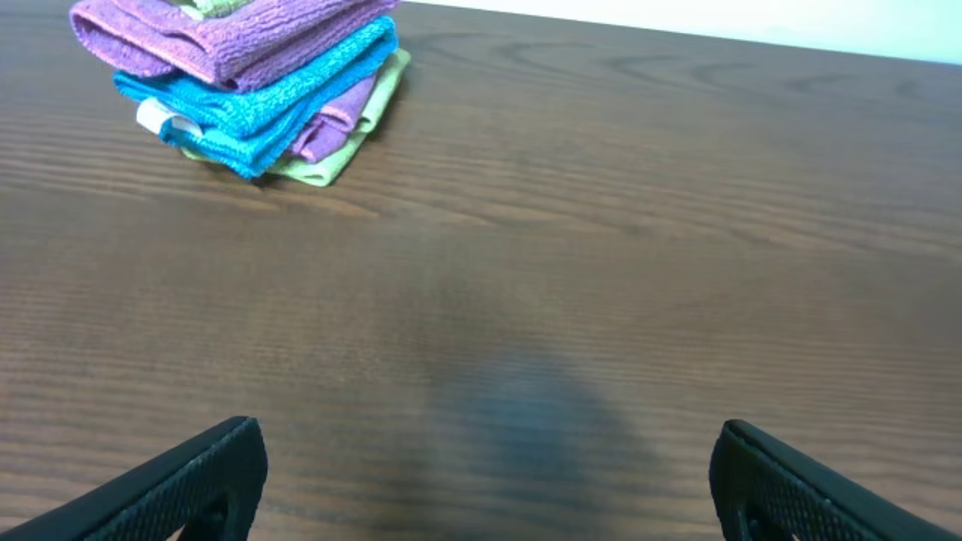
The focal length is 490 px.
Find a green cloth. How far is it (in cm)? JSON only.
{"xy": [319, 173], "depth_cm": 31.2}
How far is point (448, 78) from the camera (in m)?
0.426
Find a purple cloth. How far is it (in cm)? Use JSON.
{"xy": [322, 137], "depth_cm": 31.3}
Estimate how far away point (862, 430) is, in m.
0.248
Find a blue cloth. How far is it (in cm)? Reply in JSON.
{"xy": [251, 122], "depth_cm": 26.8}
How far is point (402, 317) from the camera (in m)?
0.259
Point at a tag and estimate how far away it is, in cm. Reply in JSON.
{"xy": [155, 113], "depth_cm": 25.2}
